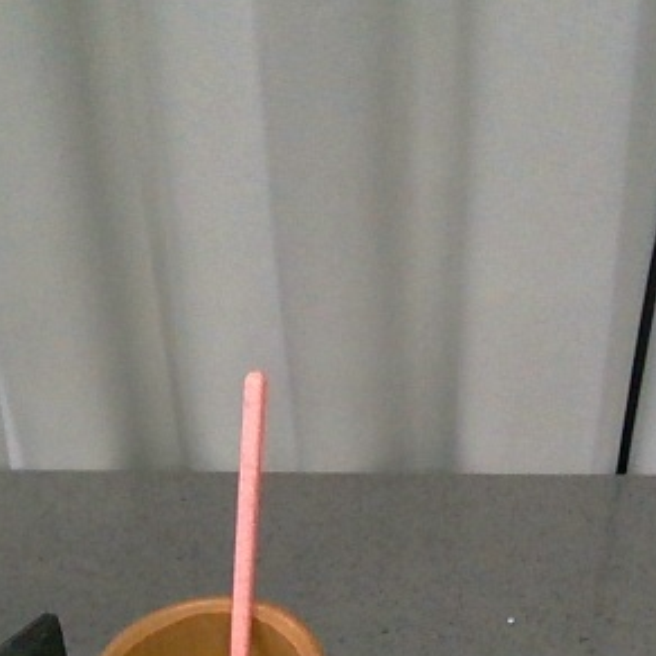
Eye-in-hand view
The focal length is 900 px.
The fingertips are 10.9in off the table.
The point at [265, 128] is 9.8in above the table.
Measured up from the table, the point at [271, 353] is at 3.9in.
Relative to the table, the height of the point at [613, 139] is 9.4in.
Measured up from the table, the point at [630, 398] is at 1.8in.
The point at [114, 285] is 5.4in above the table.
